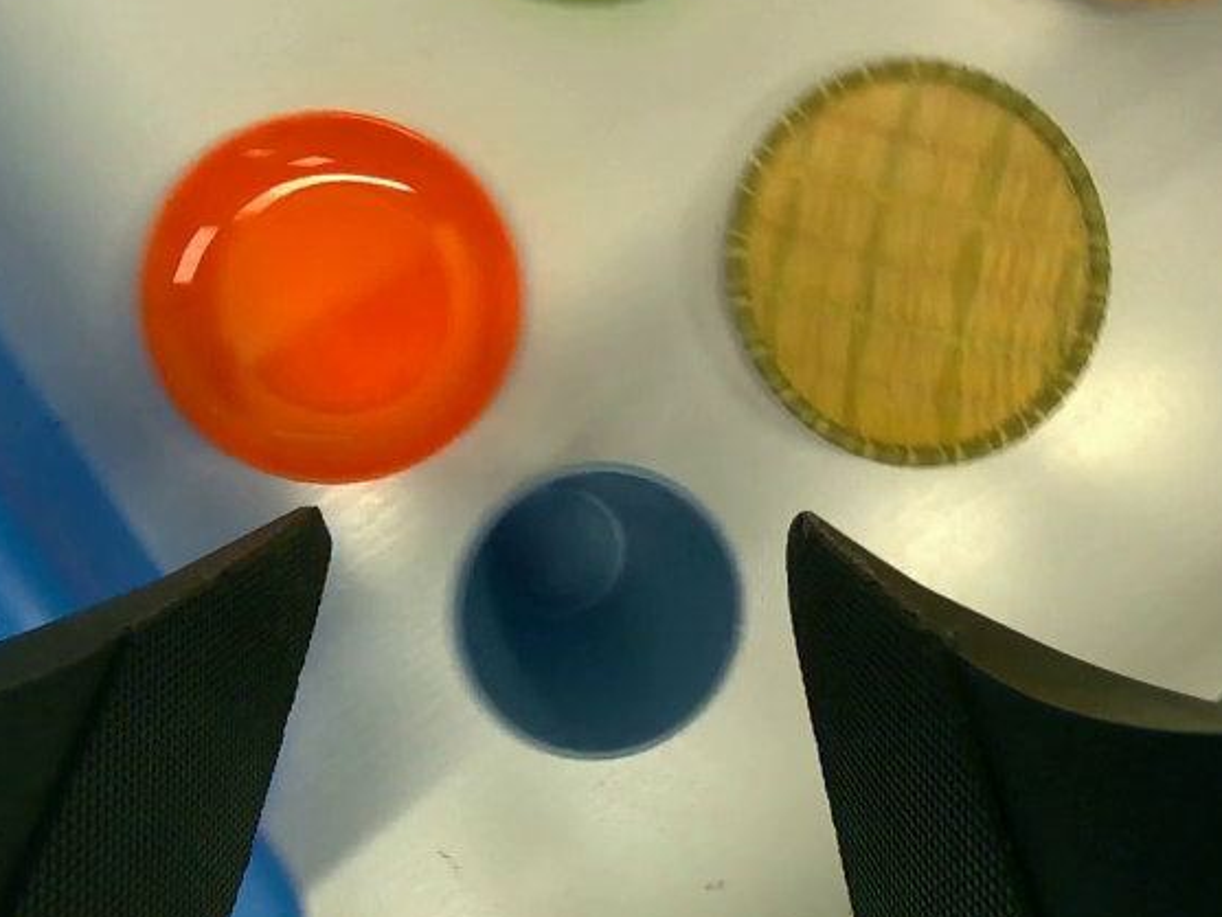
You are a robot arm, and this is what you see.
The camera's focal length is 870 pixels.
Question: How wide must the gripper open to fit around the orange plate at (x=334, y=299)?
Answer: 148 millimeters.

Question: Say how far the blue cup at (x=597, y=624) is from the orange plate at (x=334, y=299).
Answer: 172 millimeters.

Question: So how far away from us is the blue cup at (x=597, y=624) in this picture?
Answer: 354 millimeters.

